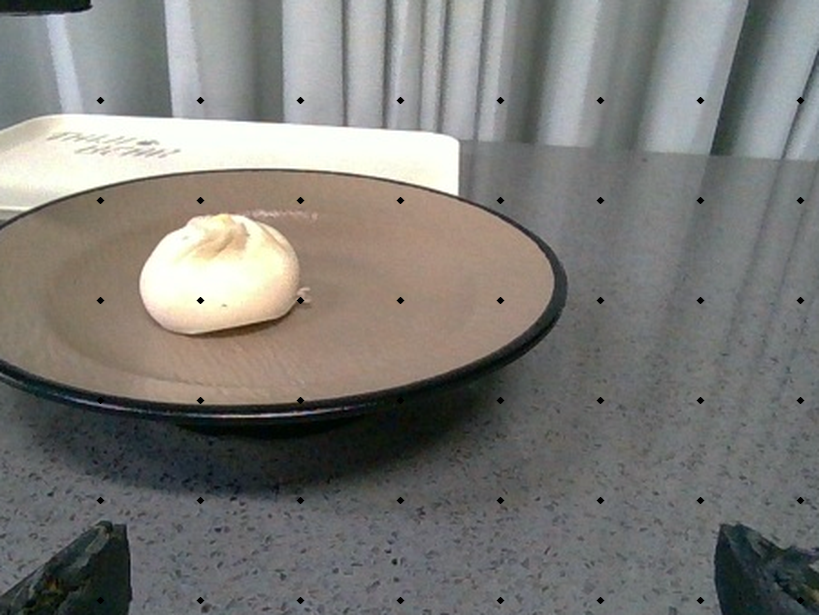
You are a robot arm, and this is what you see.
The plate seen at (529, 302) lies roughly 162 mm from the fingertips.
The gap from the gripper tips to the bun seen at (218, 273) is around 171 mm.
